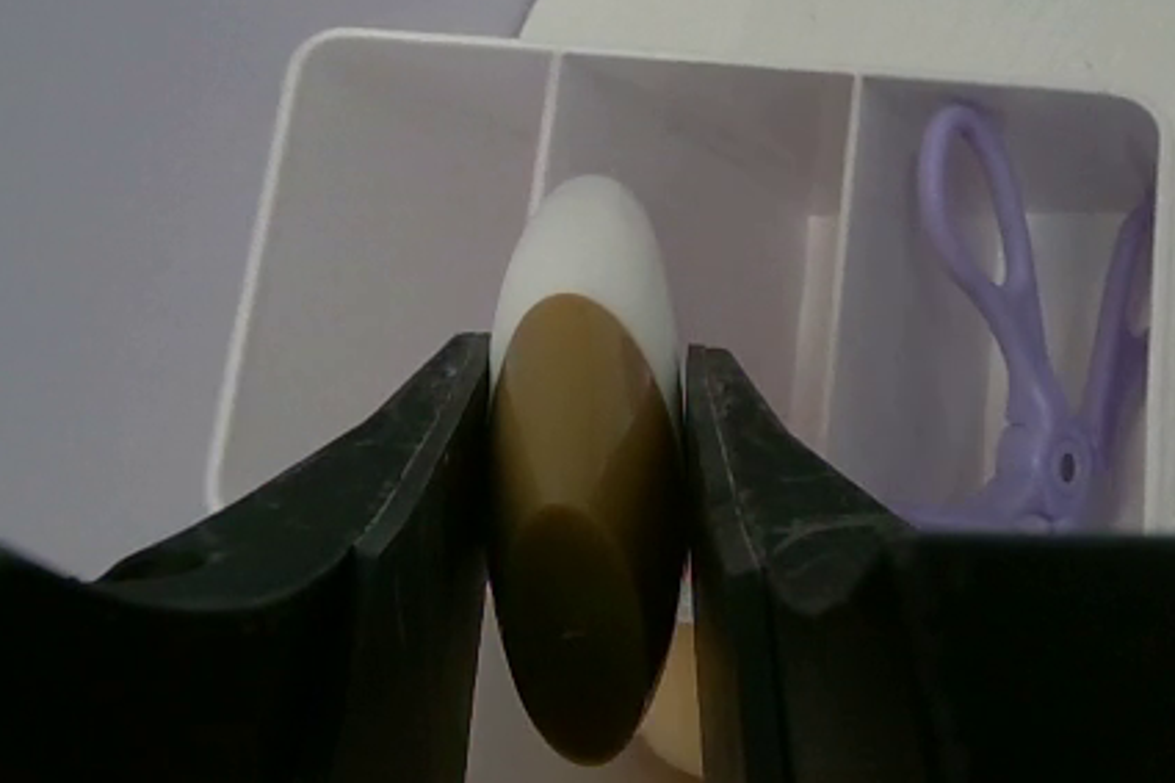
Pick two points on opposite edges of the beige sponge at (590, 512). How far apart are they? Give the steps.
Physical span ≈ 7.5 cm
Edge pixels: (590, 175), (590, 765)
Apparent span = 765 − 175 = 590 px
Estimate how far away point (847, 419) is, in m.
0.182
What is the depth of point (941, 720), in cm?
3.1
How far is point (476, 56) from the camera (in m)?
0.209
